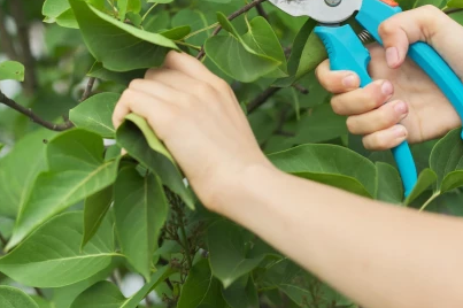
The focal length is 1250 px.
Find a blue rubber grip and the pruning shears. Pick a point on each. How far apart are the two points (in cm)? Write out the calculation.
Blue rubber grip: at (359, 63), depth ≈ 91.0 cm
Pruning shears: at (354, 51), depth ≈ 91.3 cm
Gap in the image plane ≈ 1.0 cm
Depth gap = 91.3 - 91.0 = 0.3 cm
Straight-line distance = √(gap in the image plane² + depth gap²) = √(1.0² + 0.3²) = 1.0 cm
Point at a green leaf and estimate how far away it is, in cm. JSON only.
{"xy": [59, 254], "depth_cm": 91.0}
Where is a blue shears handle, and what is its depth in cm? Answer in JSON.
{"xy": [422, 58], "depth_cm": 93.5}
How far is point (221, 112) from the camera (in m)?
0.807
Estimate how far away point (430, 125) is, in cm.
96.9
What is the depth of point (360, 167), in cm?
86.5
